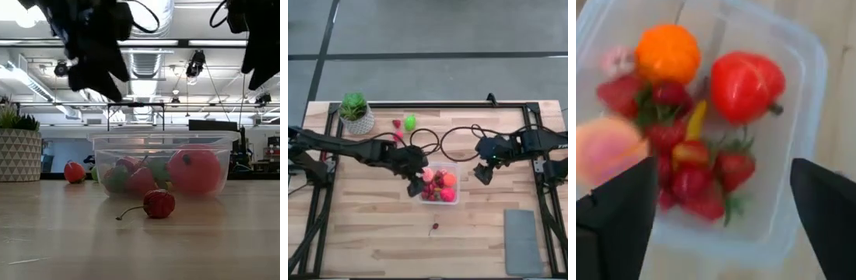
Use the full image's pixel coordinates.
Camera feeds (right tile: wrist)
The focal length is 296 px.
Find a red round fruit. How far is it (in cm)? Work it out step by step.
Position in the image: (747, 86)
Endpoints: (710, 87), (784, 87)
Size in the image = 784 − 710 = 74 px
Real size ≈ 5.6 cm
Distance = focal length × real size ÷ size in the image = 296 × 5.6 ÷ 74 = 22.4 cm
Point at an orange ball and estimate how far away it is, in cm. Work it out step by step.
Position in the image: (667, 52)
Endpoints: (634, 54), (700, 54)
Size in the image = 700 − 634 = 66 px
Real size ≈ 5.0 cm
Distance = focal length × real size ÷ size in the image = 296 × 5.0 ÷ 66 = 22.4 cm
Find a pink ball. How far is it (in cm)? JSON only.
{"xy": [601, 149], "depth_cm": 18.2}
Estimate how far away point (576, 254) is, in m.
0.05
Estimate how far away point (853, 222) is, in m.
0.07
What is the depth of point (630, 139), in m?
0.19
